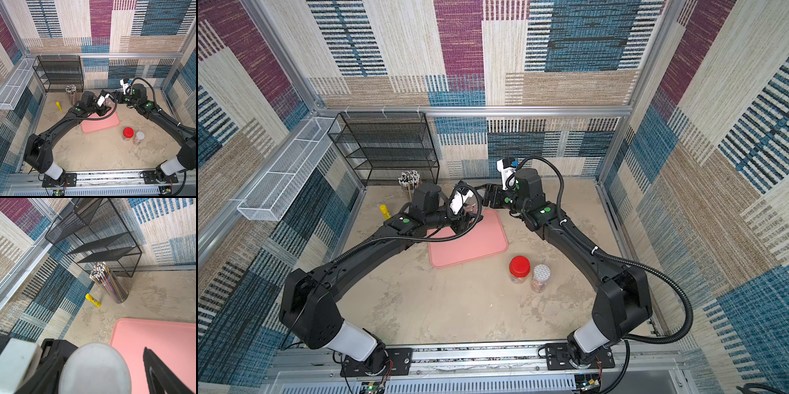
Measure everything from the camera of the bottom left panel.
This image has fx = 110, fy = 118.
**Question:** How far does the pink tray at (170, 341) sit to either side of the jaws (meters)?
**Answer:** right 0.194 m

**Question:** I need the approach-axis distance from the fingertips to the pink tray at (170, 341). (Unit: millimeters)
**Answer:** 174 mm

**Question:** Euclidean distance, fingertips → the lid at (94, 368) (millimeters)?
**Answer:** 11 mm

